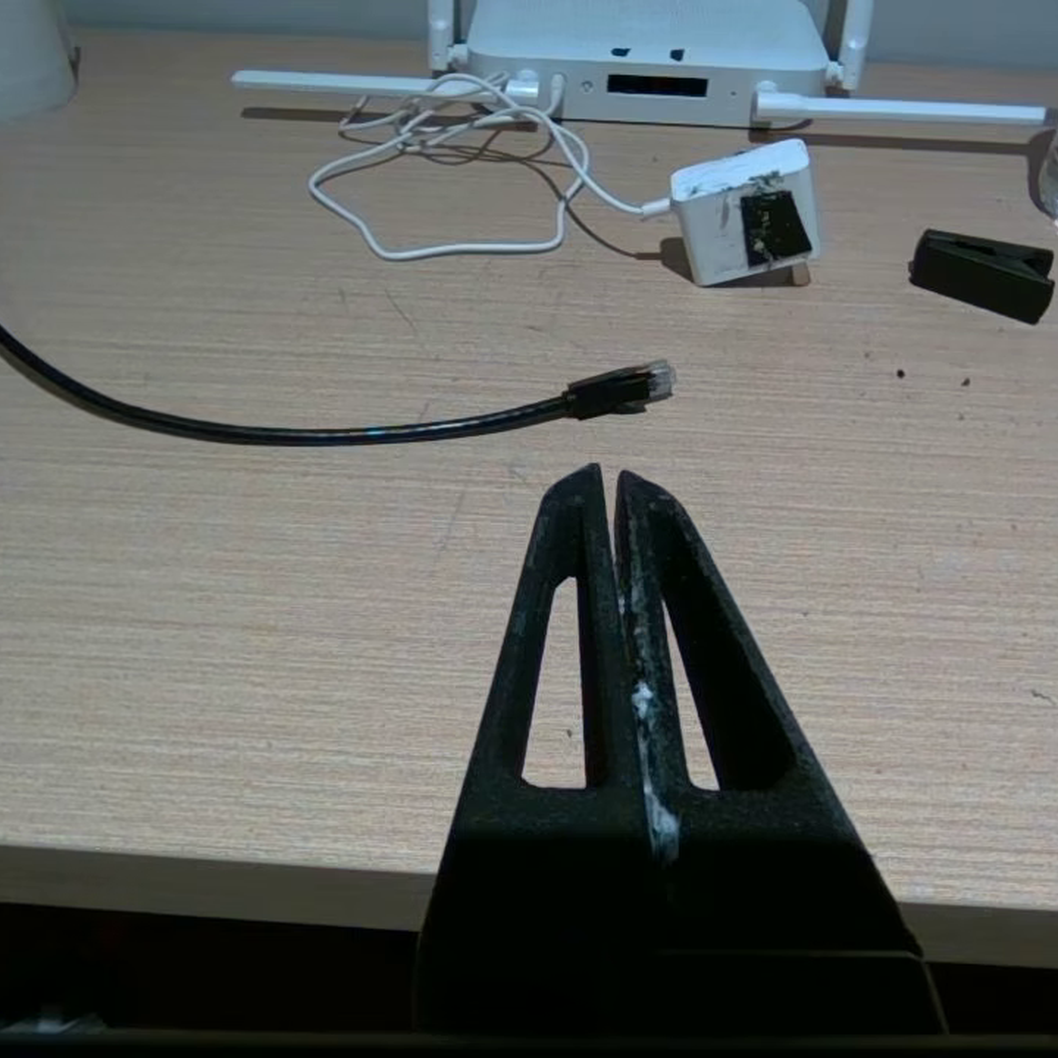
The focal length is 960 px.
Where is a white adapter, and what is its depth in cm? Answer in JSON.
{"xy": [744, 207], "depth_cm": 42.2}
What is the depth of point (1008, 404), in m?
0.394
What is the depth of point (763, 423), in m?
0.382
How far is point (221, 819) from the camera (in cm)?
26.2
